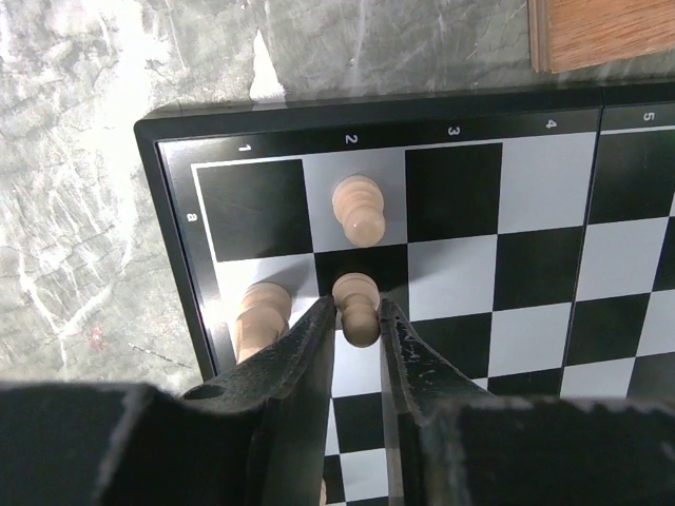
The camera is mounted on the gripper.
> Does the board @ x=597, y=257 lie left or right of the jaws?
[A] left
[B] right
B
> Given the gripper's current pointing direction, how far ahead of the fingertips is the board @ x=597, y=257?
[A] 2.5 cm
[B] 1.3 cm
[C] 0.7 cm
A
